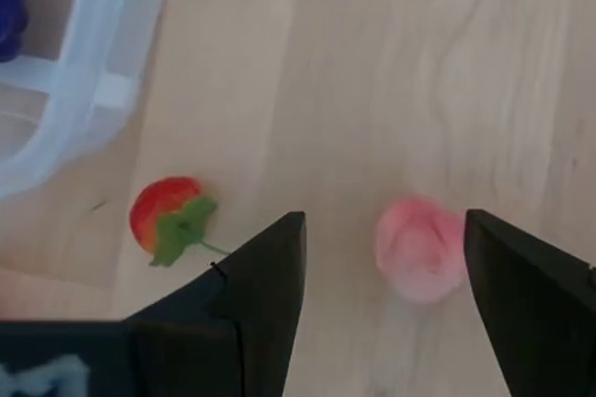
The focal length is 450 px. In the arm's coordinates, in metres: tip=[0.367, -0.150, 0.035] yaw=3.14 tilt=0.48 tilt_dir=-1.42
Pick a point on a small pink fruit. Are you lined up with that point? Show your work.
Small pink fruit: pixel (419, 247)
Spot straight below the gripper: (381, 224)
Error right in the picture ≈ 0.011 m
Error up in the picture ≈ -0.006 m
Picture right, in the arm's axes = (cos(yaw), sin(yaw)) = (cos(3.14), sin(3.14)) = (-1.000, 0.002)
Picture up, in the arm's axes = (-sin(yaw), cos(yaw)) = (-0.002, -1.000)
Move = error right * picture right + error up * picture up = 0.011 * (-1.000, 0.002) + (-0.006) * (-0.002, -1.000) = (-0.011, 0.006) m
Goal = tip + move = (0.367, -0.150) + (-0.011, 0.006) = (0.356, -0.144) m
Length of the move = sqrt((-0.011)^2 + 0.006^2) = 0.013 m
Lined up (within 0.02 m)? 0.013 < 0.02, so yes
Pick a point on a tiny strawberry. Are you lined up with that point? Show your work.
Tiny strawberry: pixel (169, 219)
Spot straight below the gripper: (381, 224)
Error right in the picture ≈ -0.066 m
Error up in the picture ≈ 0.001 m
Picture right, in the arm's axes = (cos(yaw), sin(yaw)) = (cos(3.14), sin(3.14)) = (-1.000, 0.002)
Picture up, in the arm's axes = (-sin(yaw), cos(yaw)) = (-0.002, -1.000)
Move = error right * picture right + error up * picture up = -0.066 * (-1.000, 0.002) + 0.001 * (-0.002, -1.000) = (0.066, -0.001) m
Goal = tip + move = (0.367, -0.150) + (0.066, -0.001) = (0.433, -0.151) m
Length of the move = sqrt(0.066^2 + (-0.001)^2) = 0.066 m
Lined up (within 0.02 m)? 0.066 >= 0.02, so no
